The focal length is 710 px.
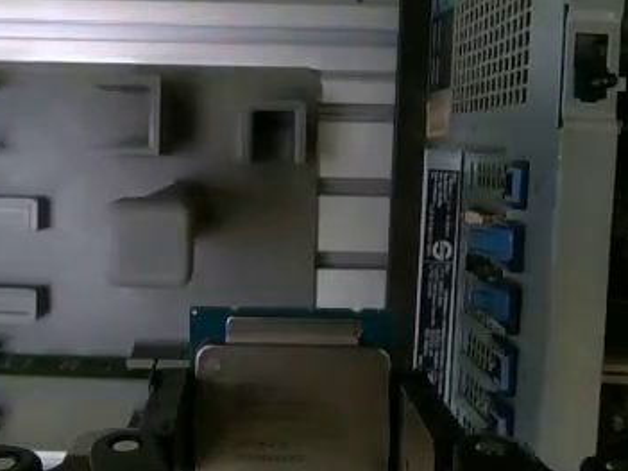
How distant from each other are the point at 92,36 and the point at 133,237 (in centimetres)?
17.6

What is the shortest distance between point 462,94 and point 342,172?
0.093 m

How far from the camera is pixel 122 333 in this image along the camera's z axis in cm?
37.3

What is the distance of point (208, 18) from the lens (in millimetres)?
364

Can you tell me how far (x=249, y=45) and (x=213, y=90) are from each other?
1.22 inches

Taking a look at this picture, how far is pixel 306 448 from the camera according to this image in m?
0.160

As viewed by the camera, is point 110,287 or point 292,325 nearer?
point 292,325

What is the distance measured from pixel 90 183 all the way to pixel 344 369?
0.244 meters

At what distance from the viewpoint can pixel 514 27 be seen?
247mm

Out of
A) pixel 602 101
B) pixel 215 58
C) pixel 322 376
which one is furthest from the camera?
pixel 215 58

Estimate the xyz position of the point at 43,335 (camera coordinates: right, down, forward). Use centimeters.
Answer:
(-14.4, 5.4, 36.9)

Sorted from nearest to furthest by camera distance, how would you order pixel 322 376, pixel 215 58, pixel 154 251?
1. pixel 322 376
2. pixel 154 251
3. pixel 215 58

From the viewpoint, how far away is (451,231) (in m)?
0.366

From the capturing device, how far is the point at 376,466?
0.531 feet

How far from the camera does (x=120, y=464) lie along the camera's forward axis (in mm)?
110

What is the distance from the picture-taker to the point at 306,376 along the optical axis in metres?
0.158

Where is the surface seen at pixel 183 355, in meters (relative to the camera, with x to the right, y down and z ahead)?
(-0.070, 0.064, 0.378)

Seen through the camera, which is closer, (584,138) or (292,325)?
(292,325)

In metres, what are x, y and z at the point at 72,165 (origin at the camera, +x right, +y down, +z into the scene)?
(-0.127, -0.036, 0.360)

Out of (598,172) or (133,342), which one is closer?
(598,172)

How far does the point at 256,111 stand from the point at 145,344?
0.457 ft

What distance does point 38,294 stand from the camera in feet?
1.174

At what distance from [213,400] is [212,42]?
0.252m
